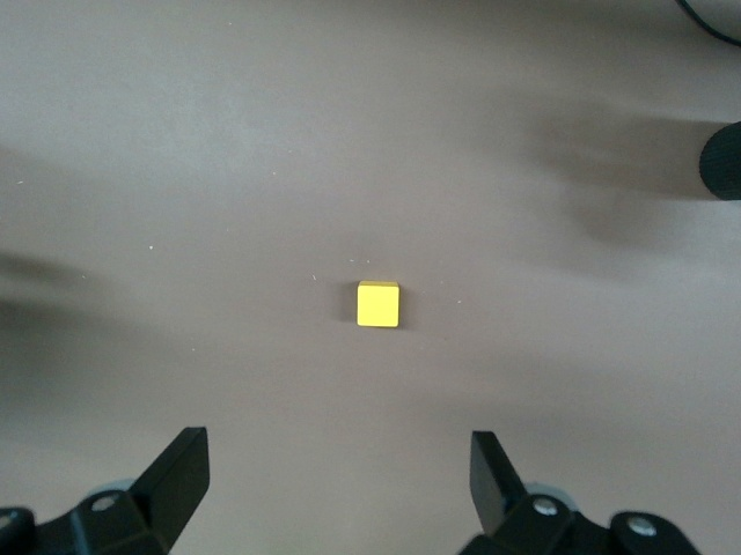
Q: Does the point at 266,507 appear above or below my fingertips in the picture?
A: In the picture, the point at 266,507 is below the fingertips.
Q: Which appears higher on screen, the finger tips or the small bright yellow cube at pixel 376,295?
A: The small bright yellow cube at pixel 376,295 is higher in the picture.
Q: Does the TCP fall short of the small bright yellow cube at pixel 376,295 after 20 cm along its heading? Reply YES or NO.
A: YES
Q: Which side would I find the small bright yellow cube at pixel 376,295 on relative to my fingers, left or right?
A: Confirmed: right.
